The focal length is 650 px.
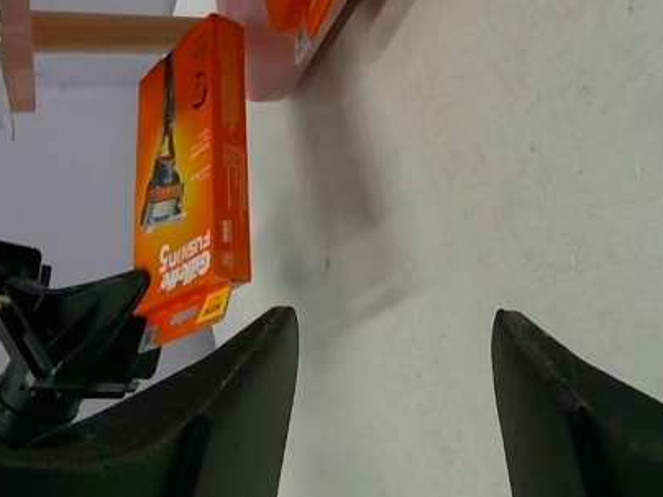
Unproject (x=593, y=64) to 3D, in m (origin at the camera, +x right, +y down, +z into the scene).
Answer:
(0.098, -0.069, 0.232)

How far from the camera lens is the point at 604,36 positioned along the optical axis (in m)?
0.225

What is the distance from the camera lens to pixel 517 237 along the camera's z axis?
0.285m

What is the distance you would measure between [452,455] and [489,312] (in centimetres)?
10.0

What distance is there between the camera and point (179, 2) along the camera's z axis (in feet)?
2.606

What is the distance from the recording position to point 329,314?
1.633 feet

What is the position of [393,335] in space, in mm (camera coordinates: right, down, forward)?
(39, 55, 409)

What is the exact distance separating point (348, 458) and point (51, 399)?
0.705ft

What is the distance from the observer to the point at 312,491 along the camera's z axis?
58.8cm

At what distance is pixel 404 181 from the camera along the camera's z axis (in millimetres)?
371

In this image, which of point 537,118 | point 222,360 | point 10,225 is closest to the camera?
point 222,360

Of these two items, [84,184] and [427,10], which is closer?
[427,10]

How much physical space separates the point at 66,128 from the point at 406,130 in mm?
679

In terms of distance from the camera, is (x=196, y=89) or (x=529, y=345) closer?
(x=529, y=345)

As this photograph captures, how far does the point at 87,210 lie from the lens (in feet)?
2.888

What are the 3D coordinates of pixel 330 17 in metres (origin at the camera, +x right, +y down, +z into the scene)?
(0.000, -0.130, 0.360)

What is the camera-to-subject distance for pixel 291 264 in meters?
0.560

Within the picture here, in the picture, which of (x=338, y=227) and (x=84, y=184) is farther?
(x=84, y=184)

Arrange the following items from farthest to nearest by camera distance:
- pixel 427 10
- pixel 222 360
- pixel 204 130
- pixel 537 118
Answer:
1. pixel 204 130
2. pixel 427 10
3. pixel 537 118
4. pixel 222 360

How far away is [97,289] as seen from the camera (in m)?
0.439

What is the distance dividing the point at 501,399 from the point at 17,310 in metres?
0.412

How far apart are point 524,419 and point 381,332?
31.7 centimetres

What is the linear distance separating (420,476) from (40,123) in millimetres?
729
